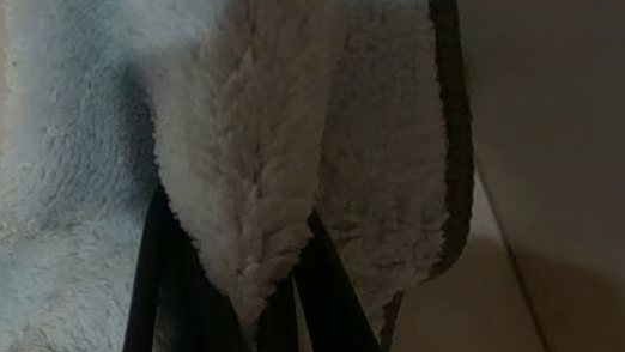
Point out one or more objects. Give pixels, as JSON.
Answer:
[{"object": "cloth", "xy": [171, 38]}]

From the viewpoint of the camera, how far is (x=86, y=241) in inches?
5.09

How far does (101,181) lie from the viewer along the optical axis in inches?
4.93

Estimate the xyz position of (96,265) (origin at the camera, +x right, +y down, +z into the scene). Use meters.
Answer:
(-0.037, 0.015, 0.130)

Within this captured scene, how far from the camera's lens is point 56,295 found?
0.13m

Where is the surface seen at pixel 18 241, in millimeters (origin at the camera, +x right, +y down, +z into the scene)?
(-53, 12, 133)

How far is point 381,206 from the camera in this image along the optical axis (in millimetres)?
134

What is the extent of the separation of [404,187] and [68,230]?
0.189 feet

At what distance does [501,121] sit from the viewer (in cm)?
21.7

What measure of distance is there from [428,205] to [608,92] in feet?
0.21

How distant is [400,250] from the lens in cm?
13.6

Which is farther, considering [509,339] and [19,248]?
[509,339]

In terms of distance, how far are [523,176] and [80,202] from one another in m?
0.13

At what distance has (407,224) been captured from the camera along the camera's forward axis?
5.34 inches

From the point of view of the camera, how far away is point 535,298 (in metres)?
0.24

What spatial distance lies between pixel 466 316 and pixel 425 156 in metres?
0.12
